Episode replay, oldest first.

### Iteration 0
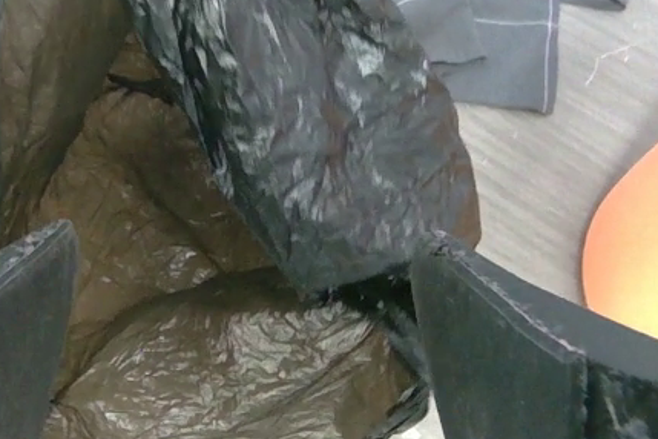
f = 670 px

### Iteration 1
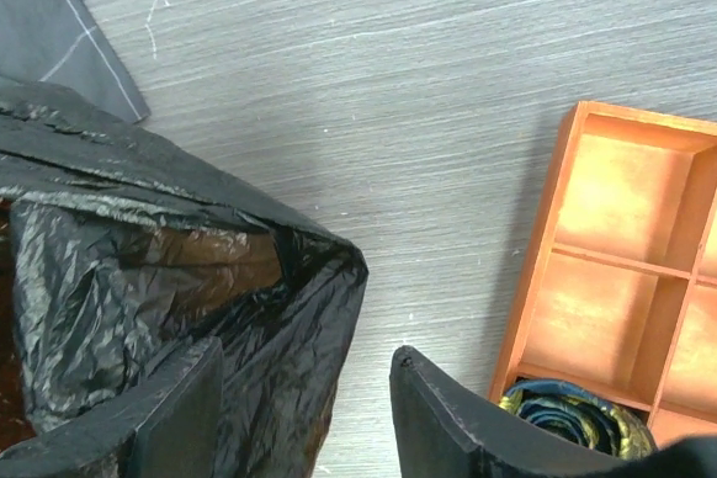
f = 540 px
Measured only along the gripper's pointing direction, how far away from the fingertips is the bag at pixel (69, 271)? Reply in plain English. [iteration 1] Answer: The approach depth from the fingertips to the bag at pixel (69, 271) is about 1.3 inches.

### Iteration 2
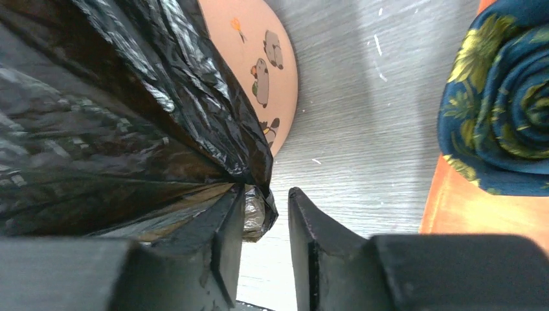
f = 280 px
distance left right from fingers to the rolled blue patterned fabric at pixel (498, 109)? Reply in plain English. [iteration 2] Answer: I need to move sideways to line up with the rolled blue patterned fabric at pixel (498, 109), and the move is 5.3 inches right.
